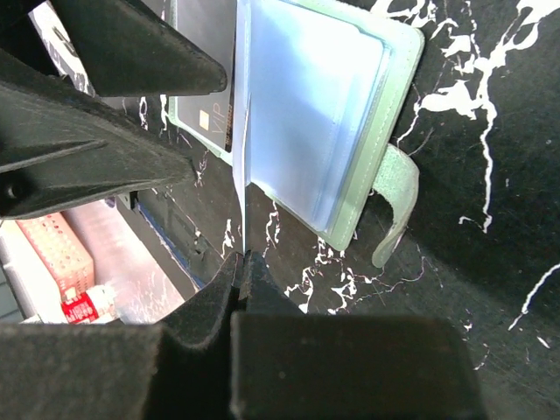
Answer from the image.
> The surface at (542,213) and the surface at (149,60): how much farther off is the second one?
Approx. 6.6 centimetres.
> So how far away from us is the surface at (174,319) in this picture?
Approx. 7.7 centimetres.
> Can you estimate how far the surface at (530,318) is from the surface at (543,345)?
Approx. 1.0 centimetres.
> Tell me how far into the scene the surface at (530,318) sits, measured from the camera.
Approx. 13.5 centimetres.
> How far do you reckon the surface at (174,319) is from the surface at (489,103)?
Approx. 11.3 centimetres.
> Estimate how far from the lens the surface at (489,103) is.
Approx. 12.2 centimetres.
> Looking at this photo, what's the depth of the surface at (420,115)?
Approx. 14.0 centimetres.
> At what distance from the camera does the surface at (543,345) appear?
Approx. 13.5 centimetres.
